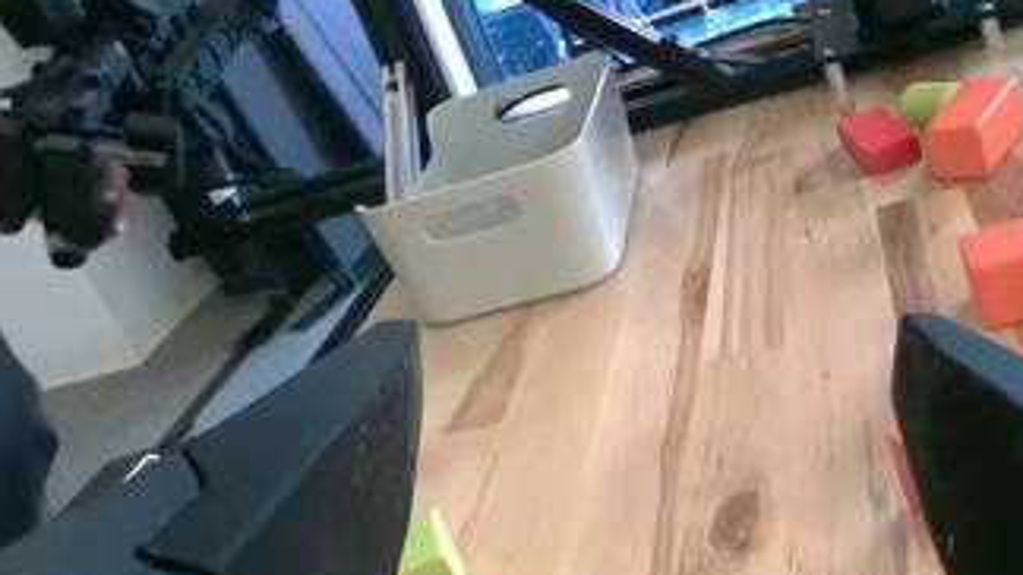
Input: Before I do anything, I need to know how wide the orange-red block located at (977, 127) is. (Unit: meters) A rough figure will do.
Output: Around 0.04 meters across.
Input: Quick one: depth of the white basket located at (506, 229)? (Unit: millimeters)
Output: It's 557 millimeters away.
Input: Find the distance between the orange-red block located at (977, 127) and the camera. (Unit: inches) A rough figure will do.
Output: Roughly 20 inches from the viewpoint.
